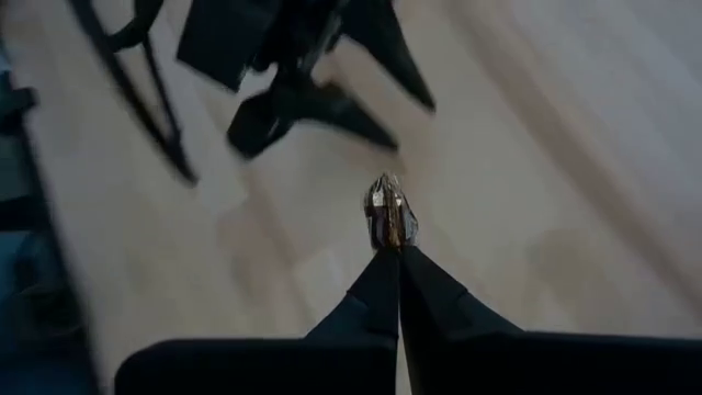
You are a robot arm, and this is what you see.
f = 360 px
Q1. Now determine: the spot at 579,285 or the gold foil candy at pixel 389,214, which is farther from the camera?
A1. The spot at 579,285.

Q2. how far away is the spot at 90,189 from the camera in this shot
(in cm)
A2. 36.9 centimeters.

Q3. Q: distance between the spot at 261,266 and the spot at 76,154 (cm)?
A3. 25.0 centimeters.

Q4. From the camera's viewpoint, is the spot at 261,266 closer in than the spot at 76,154? (yes/no)
A4. Yes.

Q5. From where this photo was taken, how far away is the spot at 87,98 (cm)?
A5. 39.6 centimeters.

Q6. I need to know which is nearer the camera, the spot at 237,164 or the spot at 210,25.
A6. The spot at 210,25.

